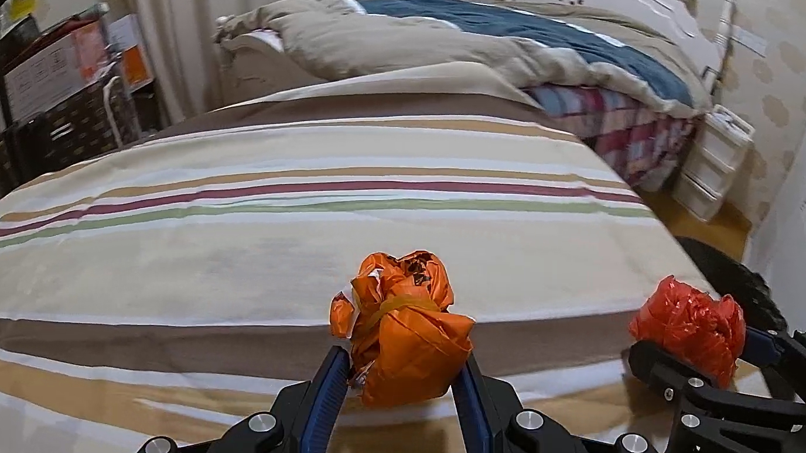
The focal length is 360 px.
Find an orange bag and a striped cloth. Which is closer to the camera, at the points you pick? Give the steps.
Orange bag: pixel (410, 348), depth ~ 9.6 cm
Striped cloth: pixel (147, 290), depth ~ 17.7 cm
Depths: 9.6 < 17.7
Closer to the camera: orange bag
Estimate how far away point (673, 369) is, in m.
0.111
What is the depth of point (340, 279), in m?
0.190
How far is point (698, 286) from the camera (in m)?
0.189
